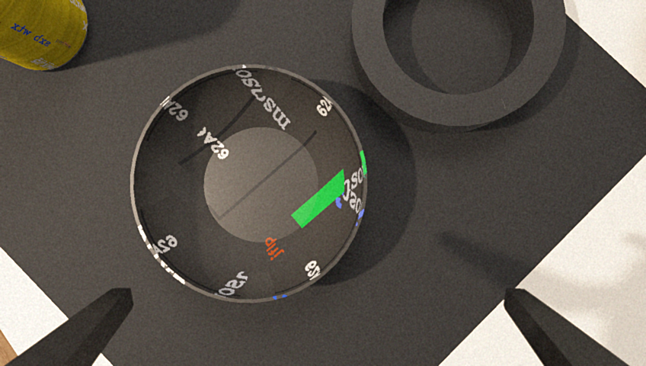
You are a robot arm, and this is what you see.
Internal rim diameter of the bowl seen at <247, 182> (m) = 0.11
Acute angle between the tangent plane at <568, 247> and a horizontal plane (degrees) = 0
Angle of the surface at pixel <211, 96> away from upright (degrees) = 32
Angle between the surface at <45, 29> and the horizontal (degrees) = 90
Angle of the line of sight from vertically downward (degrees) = 2
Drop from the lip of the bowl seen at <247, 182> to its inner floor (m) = 0.03
